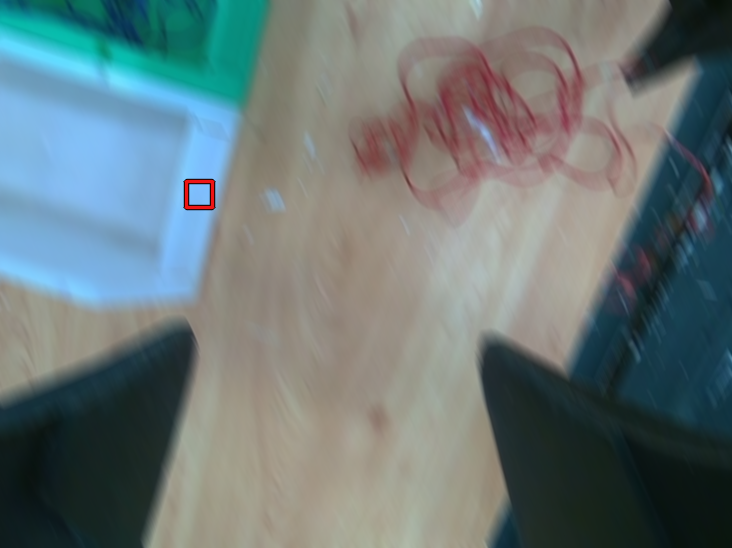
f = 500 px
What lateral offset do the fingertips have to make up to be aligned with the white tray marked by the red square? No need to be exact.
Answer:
Roughly 81 millimeters left.
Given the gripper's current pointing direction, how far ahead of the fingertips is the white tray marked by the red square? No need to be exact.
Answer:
Roughly 137 millimeters ahead of the tips.
